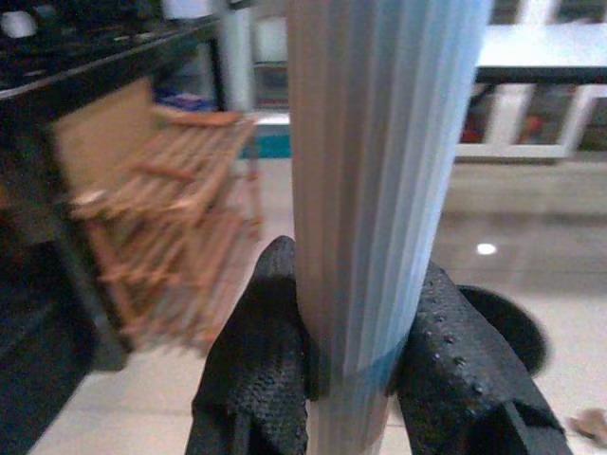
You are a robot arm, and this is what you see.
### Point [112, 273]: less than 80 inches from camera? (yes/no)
yes

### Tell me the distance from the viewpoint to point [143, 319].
38.2 inches

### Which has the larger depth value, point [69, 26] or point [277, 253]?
point [69, 26]

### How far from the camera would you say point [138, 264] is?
35.2 inches

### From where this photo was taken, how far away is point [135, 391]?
35.4 inches

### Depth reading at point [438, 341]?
2.4 inches

